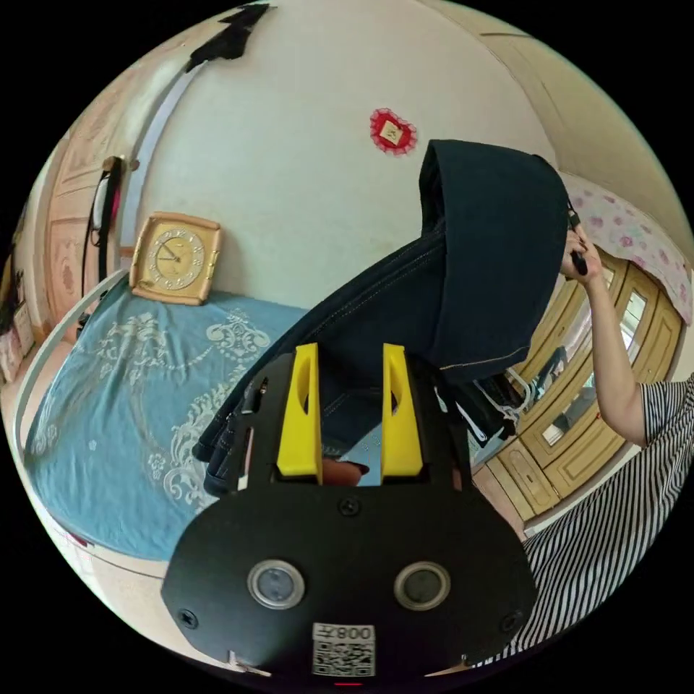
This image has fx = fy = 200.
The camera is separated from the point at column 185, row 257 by 78.2 cm.
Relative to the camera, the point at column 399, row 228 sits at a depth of 124.5 cm.
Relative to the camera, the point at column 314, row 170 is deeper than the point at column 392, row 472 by 73.1 cm.
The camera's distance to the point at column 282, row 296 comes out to 127.0 cm.
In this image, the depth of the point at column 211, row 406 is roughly 55.0 cm.
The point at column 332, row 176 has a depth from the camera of 84.2 cm.
